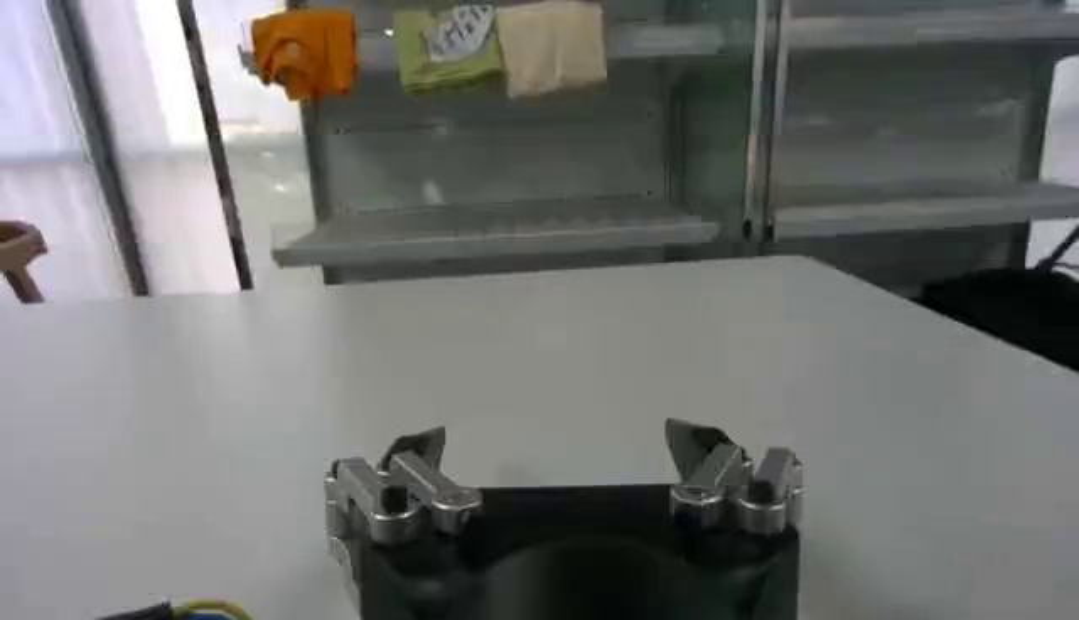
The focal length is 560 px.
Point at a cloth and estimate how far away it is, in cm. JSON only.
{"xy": [305, 37], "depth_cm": 98.8}
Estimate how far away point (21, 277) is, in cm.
136.4
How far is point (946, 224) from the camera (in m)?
1.20
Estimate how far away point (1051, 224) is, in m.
1.59
